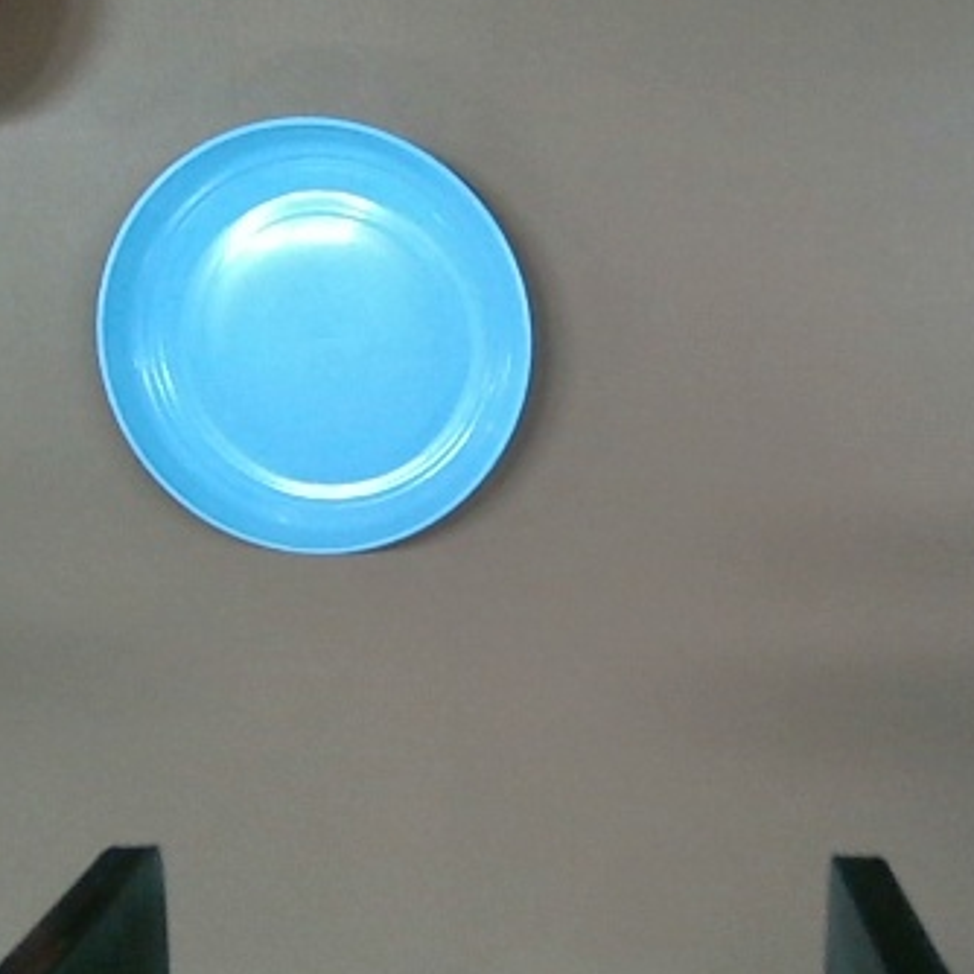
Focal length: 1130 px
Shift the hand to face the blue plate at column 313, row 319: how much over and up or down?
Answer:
Left: 113mm, then up: 88mm.
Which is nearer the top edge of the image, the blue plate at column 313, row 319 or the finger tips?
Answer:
The blue plate at column 313, row 319.
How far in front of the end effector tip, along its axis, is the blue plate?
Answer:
385mm.
